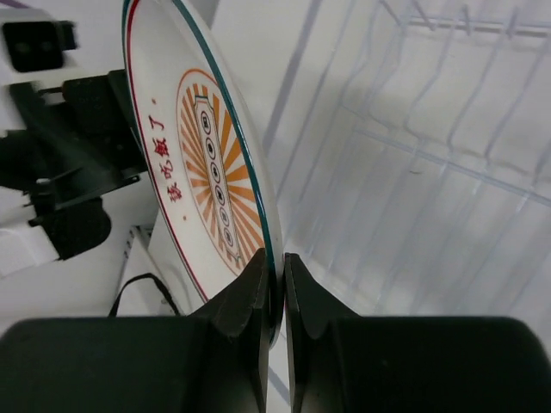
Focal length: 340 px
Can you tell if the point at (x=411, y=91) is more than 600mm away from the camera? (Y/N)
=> N
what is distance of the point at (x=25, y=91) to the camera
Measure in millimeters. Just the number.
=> 260
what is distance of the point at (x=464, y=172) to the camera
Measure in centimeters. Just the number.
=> 28.6
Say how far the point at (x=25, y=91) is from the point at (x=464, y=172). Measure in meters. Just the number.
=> 0.360
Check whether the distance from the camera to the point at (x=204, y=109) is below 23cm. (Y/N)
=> Y
